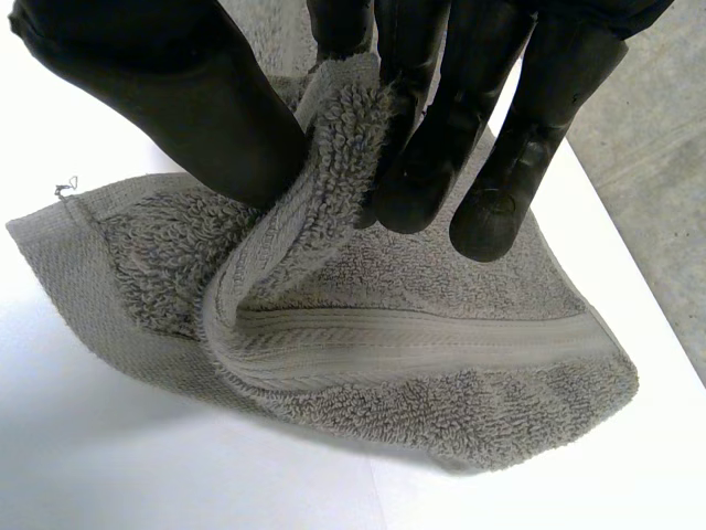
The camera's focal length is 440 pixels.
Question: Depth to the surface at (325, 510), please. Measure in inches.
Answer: 6.2

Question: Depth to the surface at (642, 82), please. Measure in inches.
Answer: 22.9

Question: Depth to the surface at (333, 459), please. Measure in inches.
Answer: 6.6

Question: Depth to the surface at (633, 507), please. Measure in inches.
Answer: 11.4

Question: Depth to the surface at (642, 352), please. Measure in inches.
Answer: 18.0

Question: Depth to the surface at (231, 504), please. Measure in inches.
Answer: 5.6

